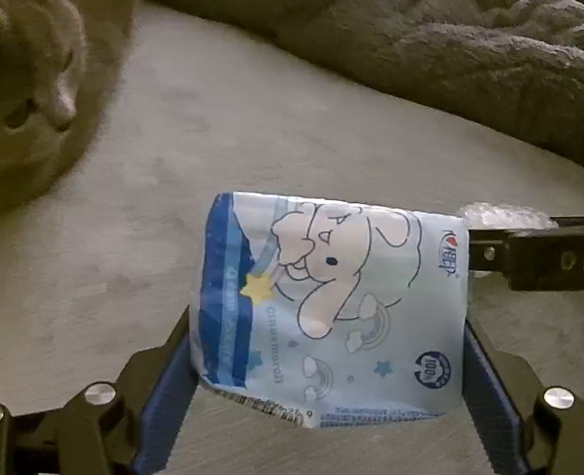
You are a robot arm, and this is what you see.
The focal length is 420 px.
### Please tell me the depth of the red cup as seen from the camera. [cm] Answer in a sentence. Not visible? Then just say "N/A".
N/A

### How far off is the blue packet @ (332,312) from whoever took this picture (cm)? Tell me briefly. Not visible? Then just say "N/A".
10.3 cm from the camera.

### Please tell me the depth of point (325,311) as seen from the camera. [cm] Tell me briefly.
About 10.3 cm from the camera.

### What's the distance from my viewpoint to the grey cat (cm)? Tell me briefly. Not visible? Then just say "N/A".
Roughly 11.5 cm from the viewpoint.

